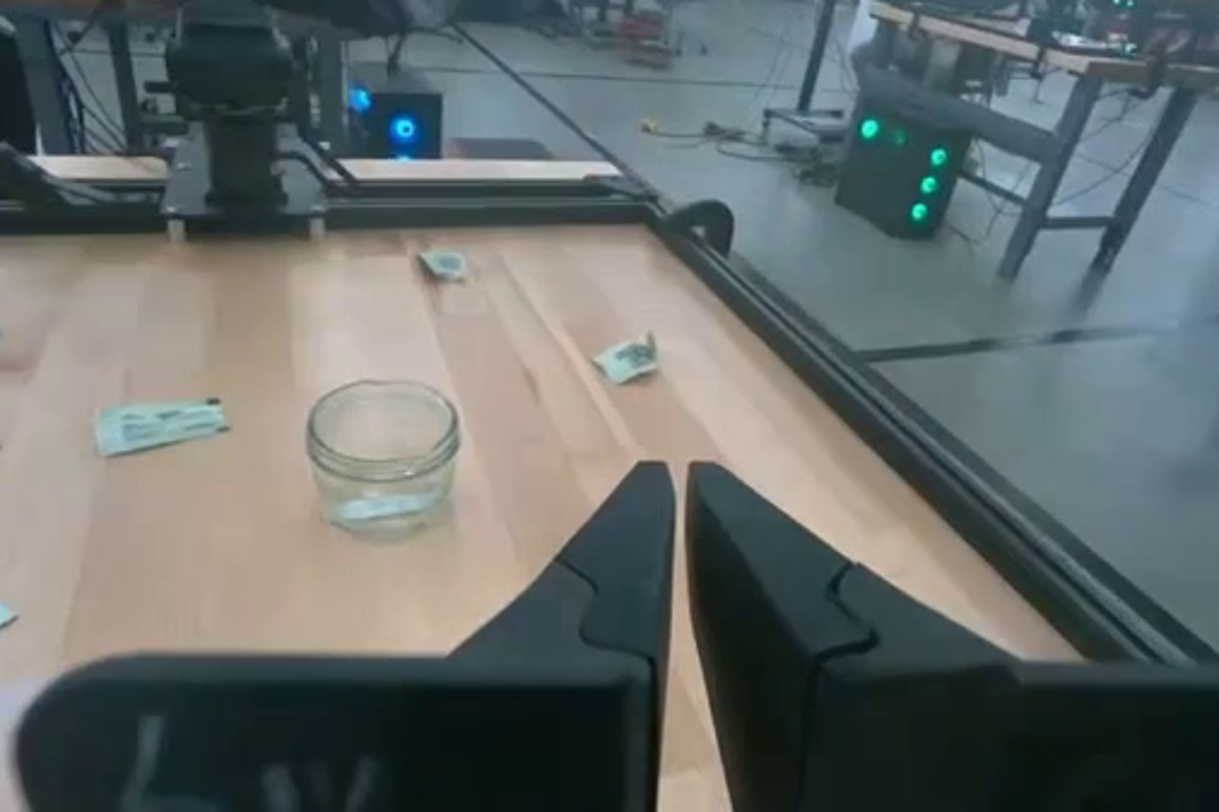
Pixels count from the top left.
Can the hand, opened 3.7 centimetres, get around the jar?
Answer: no
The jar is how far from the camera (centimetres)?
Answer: about 38.7 centimetres
